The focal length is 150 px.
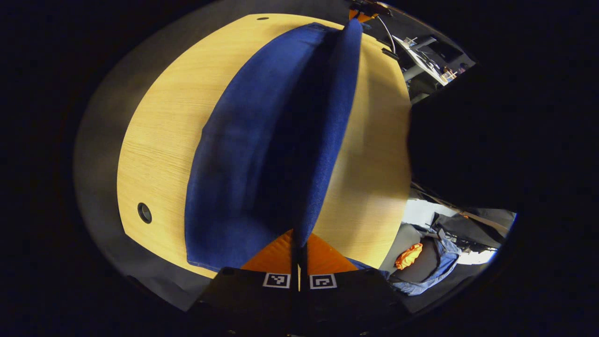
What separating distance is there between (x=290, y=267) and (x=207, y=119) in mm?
317

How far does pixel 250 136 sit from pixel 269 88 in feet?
0.407

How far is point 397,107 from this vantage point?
1.190 feet

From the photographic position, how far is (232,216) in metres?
0.241

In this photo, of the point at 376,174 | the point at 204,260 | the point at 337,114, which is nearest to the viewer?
the point at 337,114

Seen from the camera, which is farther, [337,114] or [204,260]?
[204,260]

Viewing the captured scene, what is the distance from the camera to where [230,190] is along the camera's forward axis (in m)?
0.240

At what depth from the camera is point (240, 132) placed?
0.820 ft

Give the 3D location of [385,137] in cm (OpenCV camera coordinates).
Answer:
(22.8, -10.0, 33.8)

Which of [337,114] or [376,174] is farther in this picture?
[376,174]

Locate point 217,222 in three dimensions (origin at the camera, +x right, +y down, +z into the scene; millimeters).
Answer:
(-152, 109, 236)

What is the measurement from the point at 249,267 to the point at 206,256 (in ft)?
0.831

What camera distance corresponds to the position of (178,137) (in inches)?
9.37

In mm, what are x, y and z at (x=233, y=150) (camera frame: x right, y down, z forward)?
(-115, -43, 244)

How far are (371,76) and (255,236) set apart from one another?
0.592 metres

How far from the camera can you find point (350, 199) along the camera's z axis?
12.02 inches

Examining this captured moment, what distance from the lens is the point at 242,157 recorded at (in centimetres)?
24.9

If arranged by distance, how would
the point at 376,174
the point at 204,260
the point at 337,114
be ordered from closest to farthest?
the point at 337,114 → the point at 204,260 → the point at 376,174

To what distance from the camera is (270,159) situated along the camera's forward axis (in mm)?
256

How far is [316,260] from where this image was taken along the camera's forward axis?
0.276ft

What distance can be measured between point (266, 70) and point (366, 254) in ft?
1.862

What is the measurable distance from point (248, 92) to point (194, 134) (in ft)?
0.487
